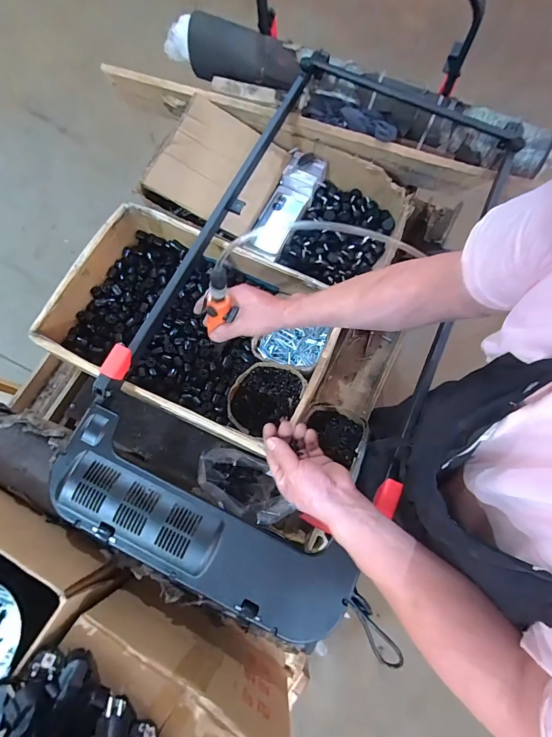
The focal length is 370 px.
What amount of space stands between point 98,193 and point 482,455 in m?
1.843

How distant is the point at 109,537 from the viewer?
1.757 ft

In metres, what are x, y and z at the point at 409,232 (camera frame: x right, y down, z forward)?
(0.355, -0.363, 0.986)

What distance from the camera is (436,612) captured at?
1.299 ft

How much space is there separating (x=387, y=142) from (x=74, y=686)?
3.426 feet

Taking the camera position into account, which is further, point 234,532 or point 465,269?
point 234,532

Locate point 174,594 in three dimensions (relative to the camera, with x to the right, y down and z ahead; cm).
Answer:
(-15.6, 34.5, 56.6)

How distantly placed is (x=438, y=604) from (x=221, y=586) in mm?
288

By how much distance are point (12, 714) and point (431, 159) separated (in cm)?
112.5

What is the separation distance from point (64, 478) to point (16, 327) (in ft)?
4.296

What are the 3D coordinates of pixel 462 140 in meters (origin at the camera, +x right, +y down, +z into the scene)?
(0.410, -0.502, 0.814)

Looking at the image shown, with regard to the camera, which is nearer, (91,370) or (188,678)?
(188,678)

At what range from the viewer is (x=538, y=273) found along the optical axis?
0.305 m

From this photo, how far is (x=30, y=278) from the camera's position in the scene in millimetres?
1537

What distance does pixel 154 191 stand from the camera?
2.726 feet

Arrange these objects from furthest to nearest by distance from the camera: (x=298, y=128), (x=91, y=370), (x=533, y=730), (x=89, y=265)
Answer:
(x=298, y=128)
(x=89, y=265)
(x=91, y=370)
(x=533, y=730)

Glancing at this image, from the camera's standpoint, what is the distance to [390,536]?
0.451 meters

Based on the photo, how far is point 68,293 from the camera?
733 millimetres

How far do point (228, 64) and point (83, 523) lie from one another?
1113mm

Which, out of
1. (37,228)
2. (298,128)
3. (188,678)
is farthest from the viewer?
(37,228)

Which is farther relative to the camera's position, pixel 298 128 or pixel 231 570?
pixel 298 128

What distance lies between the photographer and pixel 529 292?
1.030 ft

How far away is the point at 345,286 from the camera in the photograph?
0.543m
